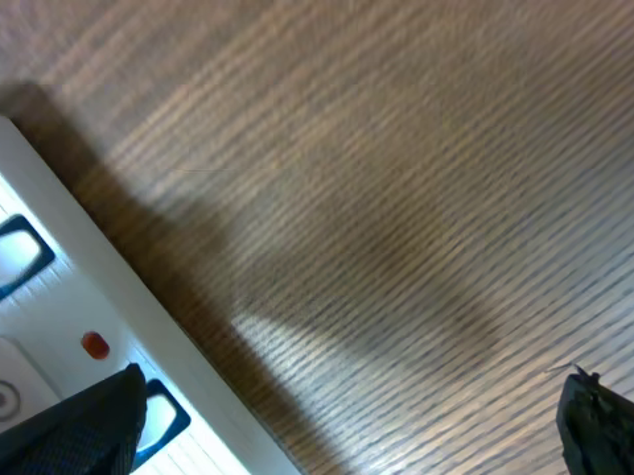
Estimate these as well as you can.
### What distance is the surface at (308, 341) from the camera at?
4.8in

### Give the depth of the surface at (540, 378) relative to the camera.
4.4in

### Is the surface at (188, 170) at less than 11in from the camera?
yes

